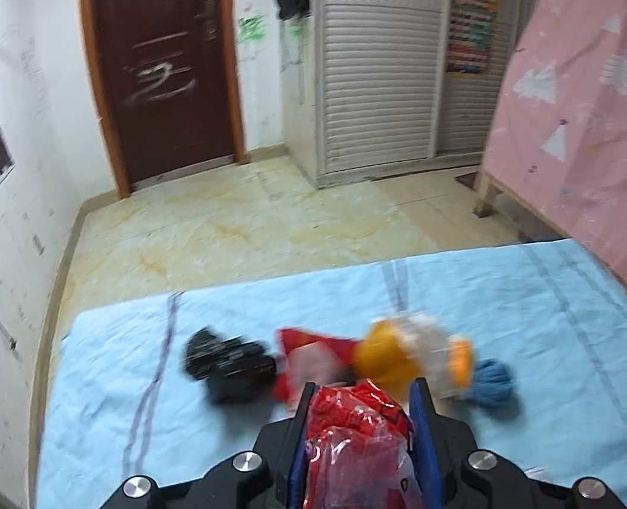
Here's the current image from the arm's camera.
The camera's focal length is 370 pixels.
Let me know the depth of the blue-covered table seen at [111, 373]. (in inches)
About 10.4 in from the camera.
camera-to-red cloth seen at [303, 349] minus camera-to-crumpled red plastic wrapper seen at [362, 499] (inches)?
Roughly 4.1 in farther from the camera.
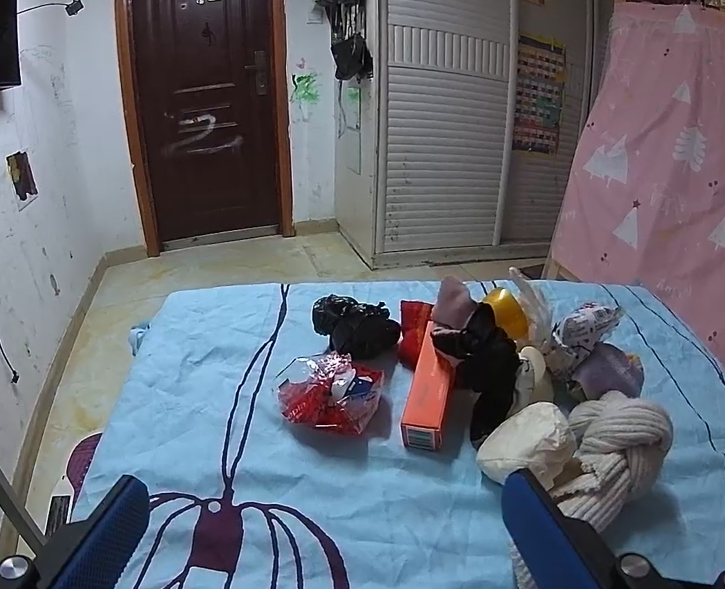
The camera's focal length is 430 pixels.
Let me know the depth of the white wad seen at [526, 441]. (in inches)
About 7.9 in from the camera.
camera-to-wardrobe seen at [448, 116] minus camera-to-spot at pixel [647, 263] (inches)?
Roughly 23.0 in farther from the camera.
